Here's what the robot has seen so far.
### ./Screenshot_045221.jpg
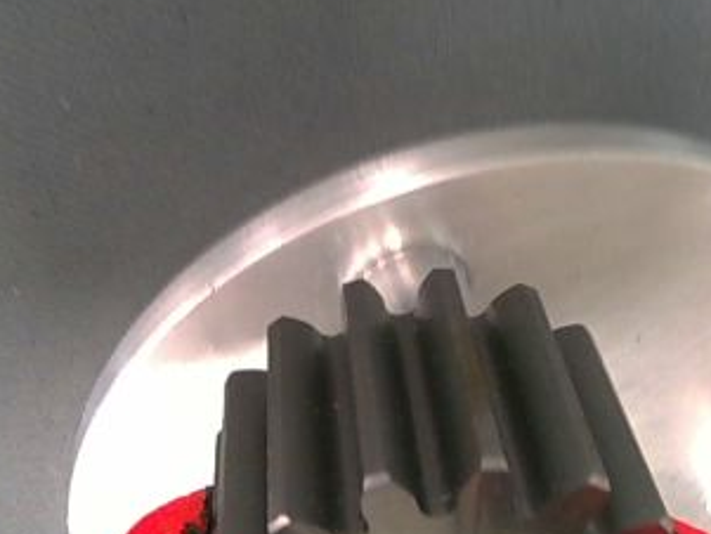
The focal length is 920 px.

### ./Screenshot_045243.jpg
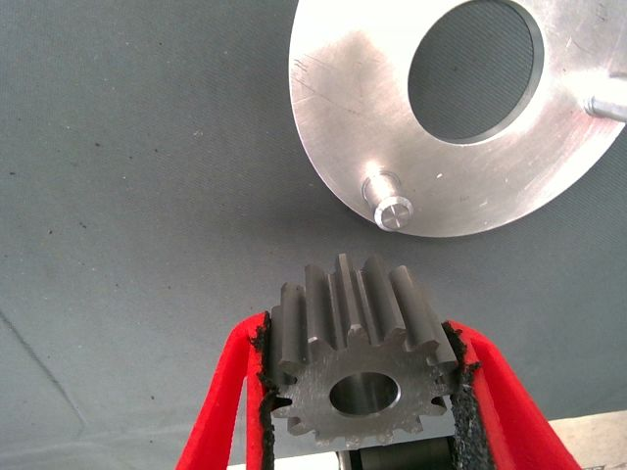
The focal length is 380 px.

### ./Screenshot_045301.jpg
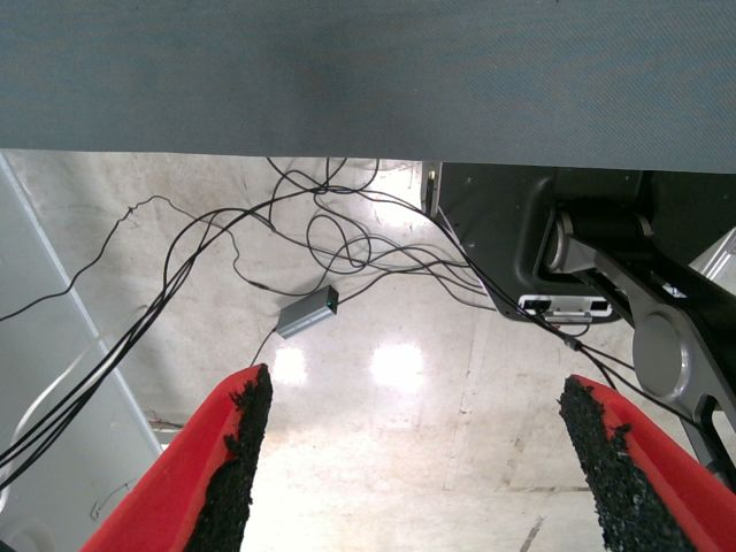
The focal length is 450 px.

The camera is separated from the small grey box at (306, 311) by 1.370 m.
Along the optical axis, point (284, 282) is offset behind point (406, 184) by 0.226 m.
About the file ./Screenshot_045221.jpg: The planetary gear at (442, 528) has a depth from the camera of 0.073 m.
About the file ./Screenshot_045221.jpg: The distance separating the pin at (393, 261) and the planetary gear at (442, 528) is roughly 0.052 m.
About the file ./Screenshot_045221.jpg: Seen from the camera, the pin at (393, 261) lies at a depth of 0.120 m.
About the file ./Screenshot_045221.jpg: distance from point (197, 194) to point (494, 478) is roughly 0.059 m
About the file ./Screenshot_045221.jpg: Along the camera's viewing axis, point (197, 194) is 0.115 m out.
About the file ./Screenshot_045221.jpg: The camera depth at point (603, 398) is 0.083 m.
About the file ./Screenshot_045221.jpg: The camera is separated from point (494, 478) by 0.071 m.
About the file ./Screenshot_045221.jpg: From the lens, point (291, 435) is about 0.079 m away.
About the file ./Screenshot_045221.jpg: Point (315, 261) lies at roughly 0.119 m from the camera.
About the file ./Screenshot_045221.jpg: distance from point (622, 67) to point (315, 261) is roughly 0.045 m
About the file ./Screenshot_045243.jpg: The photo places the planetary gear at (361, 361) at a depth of 0.077 m.
